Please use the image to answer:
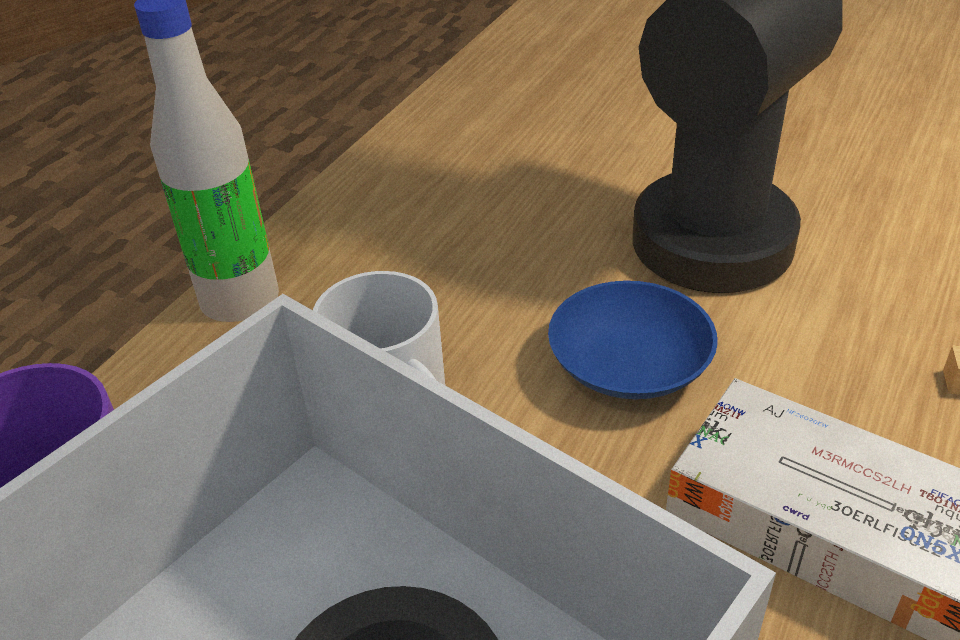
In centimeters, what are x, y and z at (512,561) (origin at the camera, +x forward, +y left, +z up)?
(52.6, -1.8, -13.1)

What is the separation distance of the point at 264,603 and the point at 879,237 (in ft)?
1.75

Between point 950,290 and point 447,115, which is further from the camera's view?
point 447,115

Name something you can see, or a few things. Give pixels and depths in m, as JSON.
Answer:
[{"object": "bowl", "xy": [632, 339], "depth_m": 0.676}]

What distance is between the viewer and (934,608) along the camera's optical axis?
1.588 ft

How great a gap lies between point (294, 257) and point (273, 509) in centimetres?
25.2

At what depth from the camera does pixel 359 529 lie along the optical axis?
56.5cm

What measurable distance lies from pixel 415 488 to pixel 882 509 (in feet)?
0.83

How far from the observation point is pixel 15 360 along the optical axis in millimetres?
1728

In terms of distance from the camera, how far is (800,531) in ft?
1.67

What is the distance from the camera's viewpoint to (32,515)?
0.46 m

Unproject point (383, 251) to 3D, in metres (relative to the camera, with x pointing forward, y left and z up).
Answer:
(0.771, 0.077, 0.054)

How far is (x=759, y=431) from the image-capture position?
55.9 centimetres

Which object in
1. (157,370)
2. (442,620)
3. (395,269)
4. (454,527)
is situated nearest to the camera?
(442,620)

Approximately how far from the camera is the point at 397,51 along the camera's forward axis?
8.477ft

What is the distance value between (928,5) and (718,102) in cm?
59.3

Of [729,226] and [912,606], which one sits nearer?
[912,606]

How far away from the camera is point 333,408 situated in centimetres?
56.8
